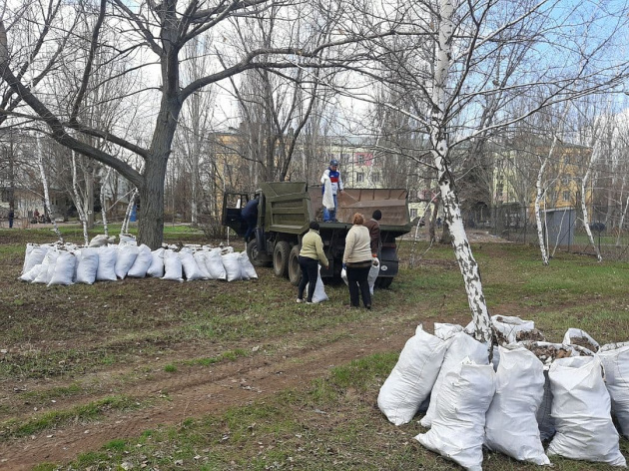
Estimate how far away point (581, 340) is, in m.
4.680
